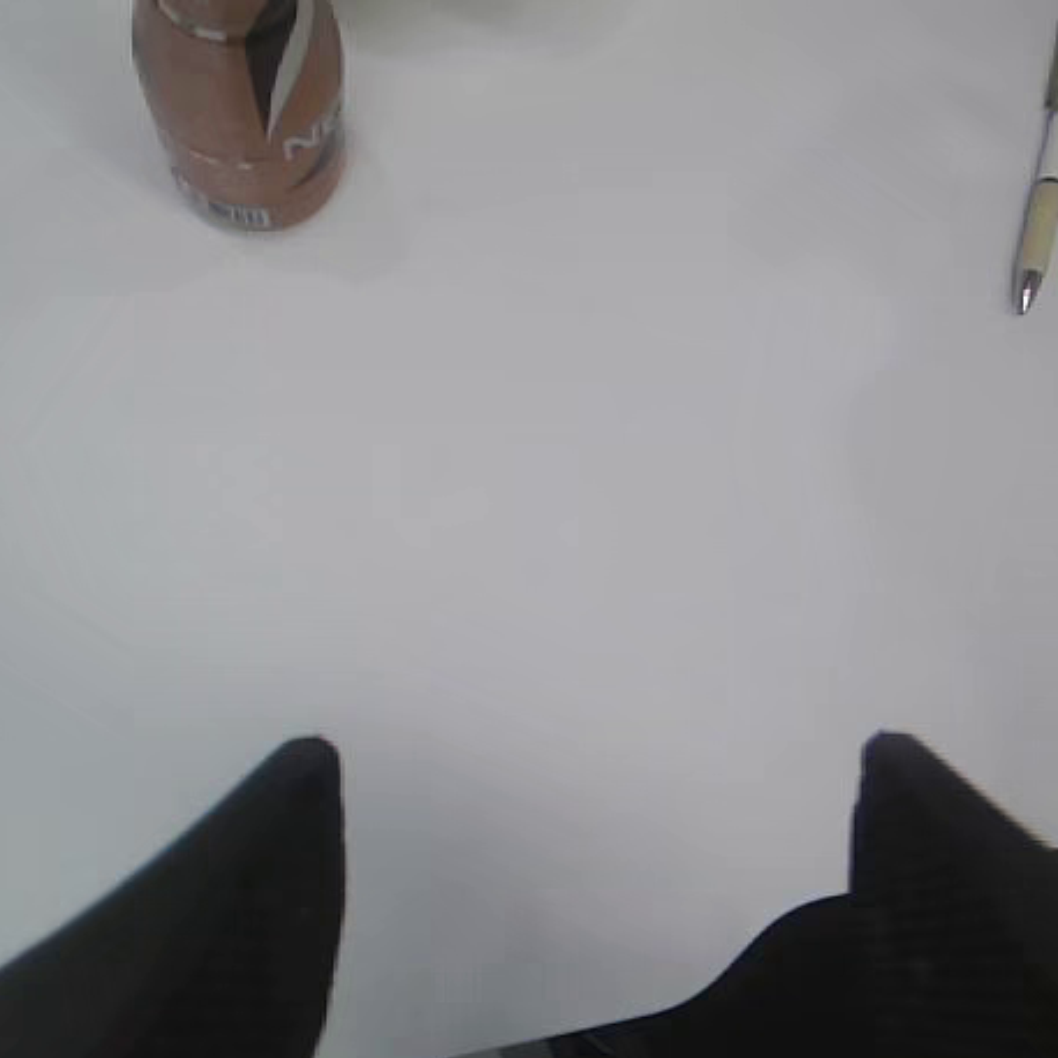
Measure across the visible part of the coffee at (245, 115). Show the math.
Actual size ≈ 5.1 cm
Endpoints: (153, 115), (341, 115)
Size in pixels = 341 − 153 = 188 px
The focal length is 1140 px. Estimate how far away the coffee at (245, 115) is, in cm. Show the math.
Depth = focal length × actual size ÷ size in pixels = 1140 × 5.1 ÷ 188 = 30.9 cm
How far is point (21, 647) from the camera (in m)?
0.35
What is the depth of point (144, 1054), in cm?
7.1
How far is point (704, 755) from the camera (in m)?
0.39
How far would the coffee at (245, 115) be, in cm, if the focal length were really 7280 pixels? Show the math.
Depth = focal length × actual size ÷ size in pixels = 7280 × 5.1 ÷ 188 = 197.5 cm
